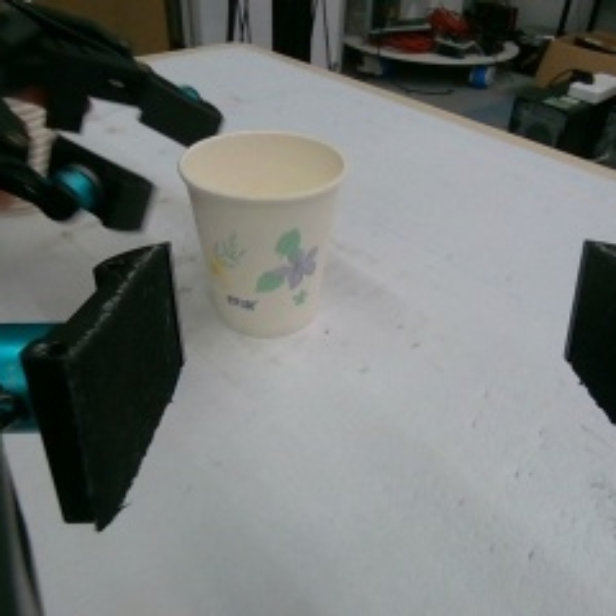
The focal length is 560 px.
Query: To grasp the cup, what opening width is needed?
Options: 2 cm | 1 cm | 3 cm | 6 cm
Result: 6 cm
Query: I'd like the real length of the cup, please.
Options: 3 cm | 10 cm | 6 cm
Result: 10 cm
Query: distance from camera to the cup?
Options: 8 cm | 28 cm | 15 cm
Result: 28 cm
